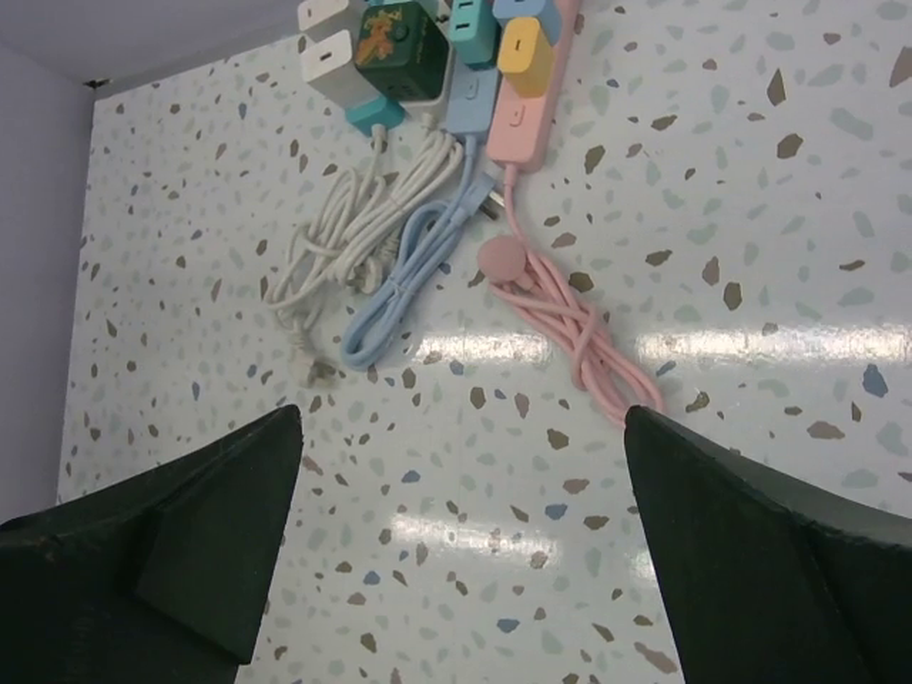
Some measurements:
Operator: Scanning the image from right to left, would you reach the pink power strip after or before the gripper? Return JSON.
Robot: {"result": "before"}
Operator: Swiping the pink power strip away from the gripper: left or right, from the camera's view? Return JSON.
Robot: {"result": "right"}
